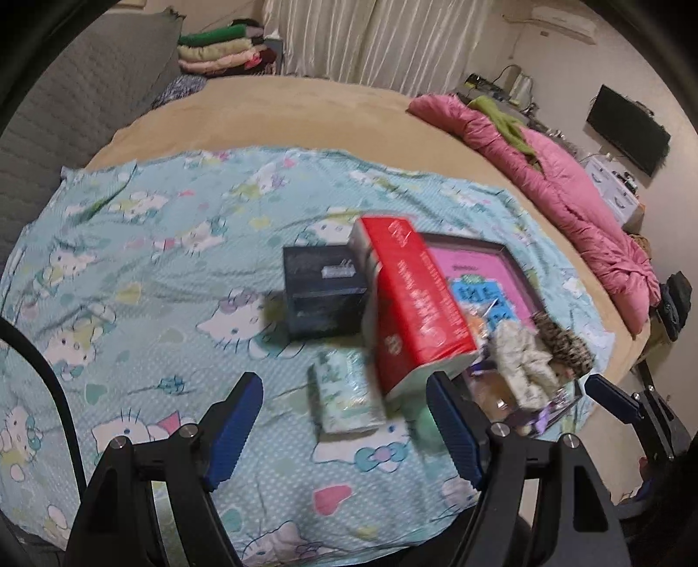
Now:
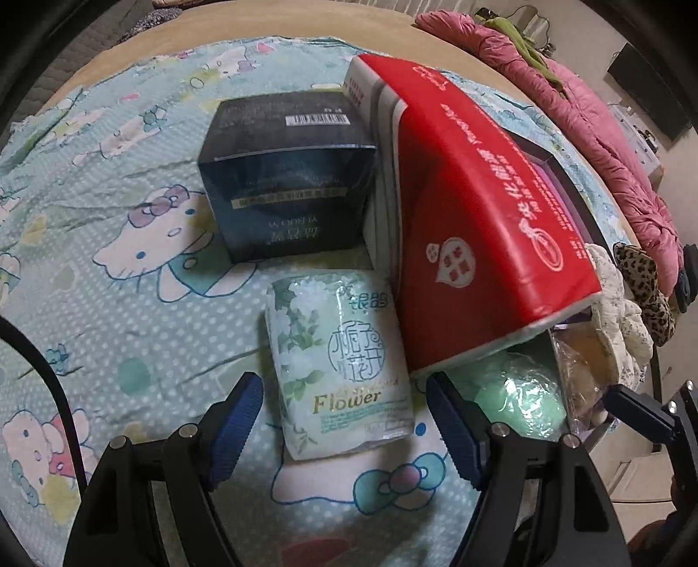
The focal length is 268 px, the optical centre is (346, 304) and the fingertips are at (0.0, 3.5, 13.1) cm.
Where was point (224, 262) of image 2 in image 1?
[285, 339]
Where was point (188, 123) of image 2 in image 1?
[245, 238]
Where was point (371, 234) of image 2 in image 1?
[364, 329]
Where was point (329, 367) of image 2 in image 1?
[344, 389]
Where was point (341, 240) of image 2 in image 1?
[349, 330]
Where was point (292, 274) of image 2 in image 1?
[325, 348]
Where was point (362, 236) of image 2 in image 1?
[360, 329]
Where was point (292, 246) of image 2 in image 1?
[324, 333]
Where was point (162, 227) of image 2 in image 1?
[245, 315]
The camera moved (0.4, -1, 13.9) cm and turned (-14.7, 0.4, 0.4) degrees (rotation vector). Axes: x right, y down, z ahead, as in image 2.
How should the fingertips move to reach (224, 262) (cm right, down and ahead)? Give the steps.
In image 1: (285, 339)
Lens distortion: too large to triangulate
Estimated depth ≈ 14.1 cm
Right of the camera ≈ -7.0 cm
Down from the camera ≈ -2.4 cm
Offset = (right, down, depth) - fingertips = (-7.0, -2.4, 14.1) - (0.0, 3.5, 13.1) = (-7.0, -5.9, 1.0) cm
If I closed now, would that point be between the fingertips? no
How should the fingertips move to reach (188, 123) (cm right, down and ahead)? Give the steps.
In image 1: (245, 238)
Lens distortion: too large to triangulate
Estimated depth ≈ 17.5 cm
Right of the camera ≈ -14.8 cm
Down from the camera ≈ -17.0 cm
Offset = (right, down, depth) - fingertips = (-14.8, -17.0, 17.5) - (0.0, 3.5, 13.1) = (-14.8, -20.5, 4.4) cm
If I closed now, would that point be between the fingertips? no
